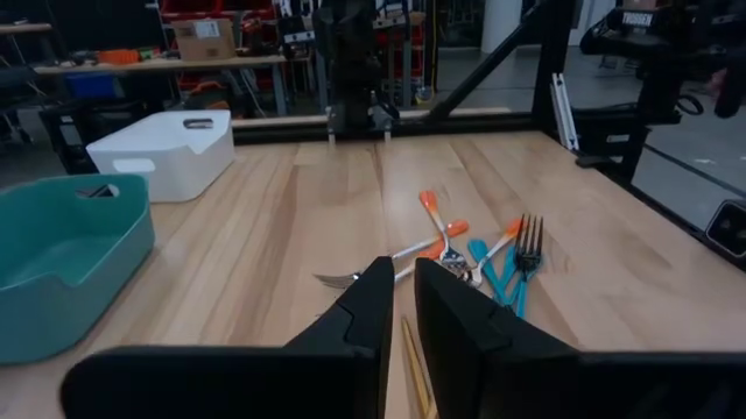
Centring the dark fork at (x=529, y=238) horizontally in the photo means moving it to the left.
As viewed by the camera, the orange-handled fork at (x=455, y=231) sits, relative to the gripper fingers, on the right.
